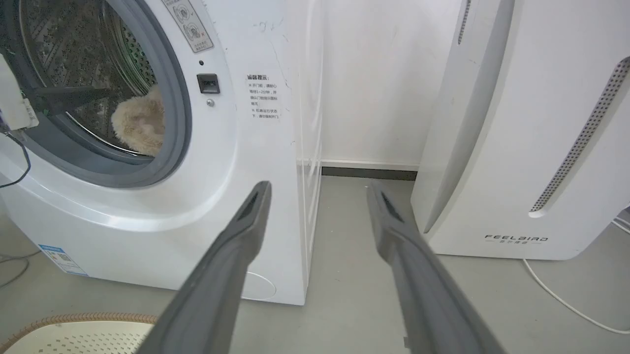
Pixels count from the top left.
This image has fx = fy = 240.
Operator: Range to the white FEELBIRD appliance located at (516, 148) in centimetres?
Robot: The white FEELBIRD appliance located at (516, 148) sits about 41.6 cm away.
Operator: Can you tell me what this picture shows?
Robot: A two-fingered gripper points toward a gray floor, with an open white front-loading washing machine on the left, a white FEELBIRD appliance on the right, and part of a woven-looking basket at the lower left.
Operator: Please determine how far apart the spot at pixel (294, 231) and the white FEELBIRD appliance located at (516, 148) are. Answer in centimetres.
Robot: That's roughly 40.9 cm.
Operator: I need to know which of the spot at pixel (340, 221) and the spot at pixel (540, 127) is farther from the camera.
Robot: The spot at pixel (340, 221) is deeper.
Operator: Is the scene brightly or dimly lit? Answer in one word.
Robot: Brightly
Operator: From the camera's point of view, is the spot at pixel (501, 253) or the spot at pixel (571, 202) farther away?
Robot: The spot at pixel (501, 253) is the farther one.
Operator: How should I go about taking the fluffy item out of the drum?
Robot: Grip a fold of its soft material and pull it gently out through the round opening without snagging it on the rim.
